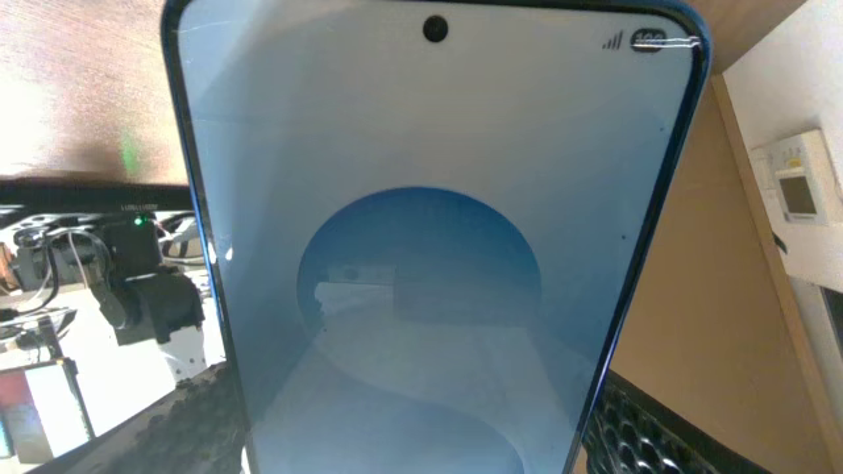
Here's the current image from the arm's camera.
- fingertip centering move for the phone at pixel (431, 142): Right: 0 centimeters, up: 6 centimeters
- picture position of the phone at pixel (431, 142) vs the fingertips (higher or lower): Higher
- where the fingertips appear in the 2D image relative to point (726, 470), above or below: Above
